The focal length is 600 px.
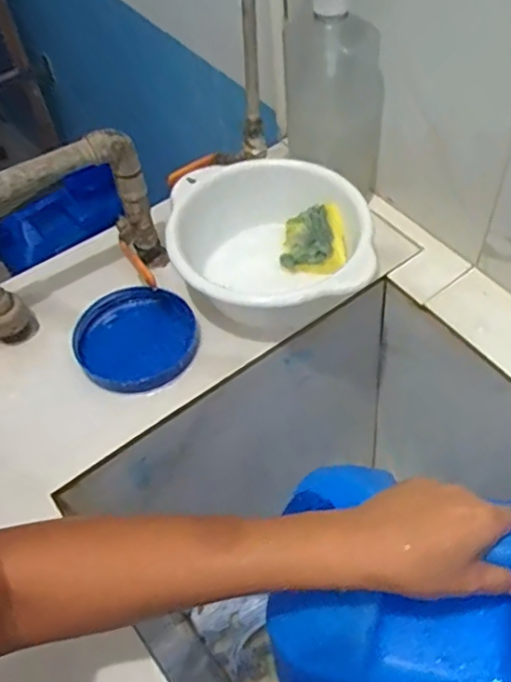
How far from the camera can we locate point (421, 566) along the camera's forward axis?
1.081 ft

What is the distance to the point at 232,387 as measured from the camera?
619mm

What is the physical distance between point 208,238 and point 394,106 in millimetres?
245

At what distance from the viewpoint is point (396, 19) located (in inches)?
23.04

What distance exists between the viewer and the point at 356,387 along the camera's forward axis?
2.441 feet

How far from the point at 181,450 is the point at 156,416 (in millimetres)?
65

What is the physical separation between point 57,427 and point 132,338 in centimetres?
11.2

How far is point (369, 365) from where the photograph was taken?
73.6 cm

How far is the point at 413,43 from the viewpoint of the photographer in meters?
0.60

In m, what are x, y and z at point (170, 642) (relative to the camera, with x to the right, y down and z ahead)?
(-0.115, 0.414, 0.813)

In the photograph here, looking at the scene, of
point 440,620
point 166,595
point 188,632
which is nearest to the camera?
point 166,595

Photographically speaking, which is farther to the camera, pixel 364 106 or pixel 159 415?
pixel 364 106

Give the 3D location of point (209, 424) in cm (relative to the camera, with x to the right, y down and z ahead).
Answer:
(-4.7, 8.9, 63.4)

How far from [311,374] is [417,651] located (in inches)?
13.47

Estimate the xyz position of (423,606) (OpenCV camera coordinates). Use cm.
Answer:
(11.9, 19.0, 40.6)

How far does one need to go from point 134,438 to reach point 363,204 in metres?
0.33

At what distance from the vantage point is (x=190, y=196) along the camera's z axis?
2.166 feet

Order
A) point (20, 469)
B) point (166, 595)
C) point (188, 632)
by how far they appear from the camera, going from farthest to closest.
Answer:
point (188, 632) > point (20, 469) > point (166, 595)

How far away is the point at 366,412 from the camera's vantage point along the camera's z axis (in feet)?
2.58

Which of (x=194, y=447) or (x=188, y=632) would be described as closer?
(x=194, y=447)

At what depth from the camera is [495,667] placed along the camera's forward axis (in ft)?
1.23

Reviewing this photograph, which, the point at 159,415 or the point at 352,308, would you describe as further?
the point at 352,308

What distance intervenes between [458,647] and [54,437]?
15.88 inches
